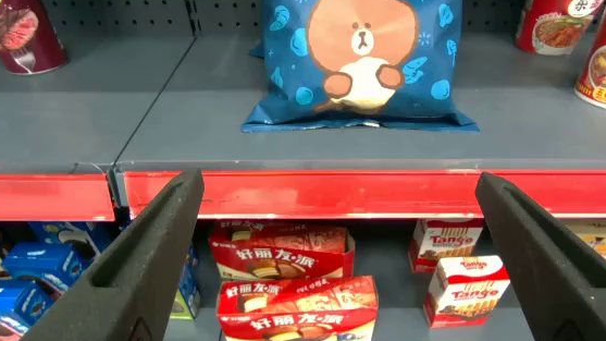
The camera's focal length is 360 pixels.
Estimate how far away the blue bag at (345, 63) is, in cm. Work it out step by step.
Actual size ≈ 17.5 cm
Edge pixels: (264, 63), (454, 63)
Size in pixels = 454 − 264 = 190 px
Distance = focal length × actual size / size in pixels = 360 × 17.5 / 190 = 33.2 cm
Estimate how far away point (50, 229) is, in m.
0.596
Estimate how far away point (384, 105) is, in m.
0.333
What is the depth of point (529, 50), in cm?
46.4
